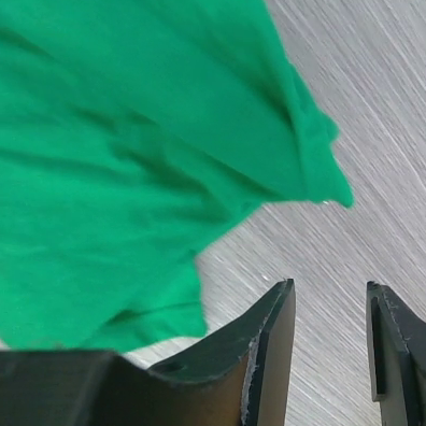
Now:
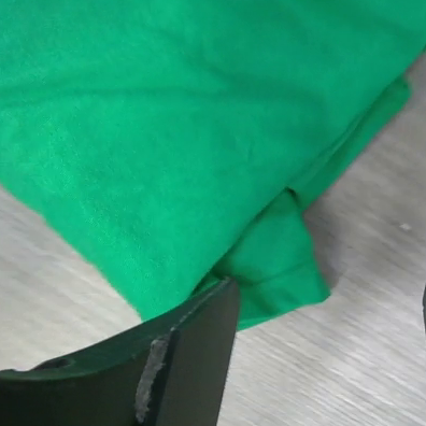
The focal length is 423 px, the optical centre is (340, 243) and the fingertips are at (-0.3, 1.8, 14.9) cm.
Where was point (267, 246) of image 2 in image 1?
[160, 286]
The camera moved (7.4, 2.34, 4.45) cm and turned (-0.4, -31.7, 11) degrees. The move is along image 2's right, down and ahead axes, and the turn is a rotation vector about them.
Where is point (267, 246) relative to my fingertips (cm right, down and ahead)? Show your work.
Match in image 1: (160, 286)
Lens distortion: small
With the camera's turn undone = (160, 286) rotated by (0.4, 31.7, -11) degrees = (413, 290)
Parallax in x = 413 − 267 = 146 px
Pixels from centre = 413 − 340 = 73 px
Depth = (focal length × move right − pixels from centre × move ahead) ÷ parallax = (423 × 7.4 − 73 × 4.45) ÷ 146 = (3130.2 − 324.85) ÷ 146 = 2805.35 ÷ 146 = 19.2 cm
Right of the camera = (x − centre x) × depth ÷ focal length = (267 − 340) × 19.2 ÷ 423 = -3.3 cm
Down from the camera = (y − centre y) × depth ÷ focal length = (246 − 243) × 19.2 ÷ 423 = 0.1 cm
Offset = (right, down, depth) − fingertips = (-3.3, 0.1, 19.2) − (-0.3, 1.8, 14.9) = (-3.0, -1.7, 4.3) cm
Between the fingers? no
